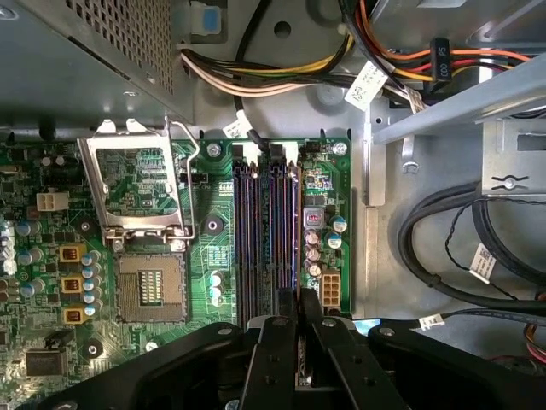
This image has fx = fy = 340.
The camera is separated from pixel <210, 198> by 19.5 centimetres.
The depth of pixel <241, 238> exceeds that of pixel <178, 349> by 9.5 centimetres.
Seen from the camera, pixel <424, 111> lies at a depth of 12.5 centimetres.
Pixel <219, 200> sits 19.5 centimetres from the camera.
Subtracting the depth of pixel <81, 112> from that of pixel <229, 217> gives 3.9 centimetres.
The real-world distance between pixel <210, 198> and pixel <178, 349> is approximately 10.8 centimetres.
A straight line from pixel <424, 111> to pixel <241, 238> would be 11.3 centimetres long.
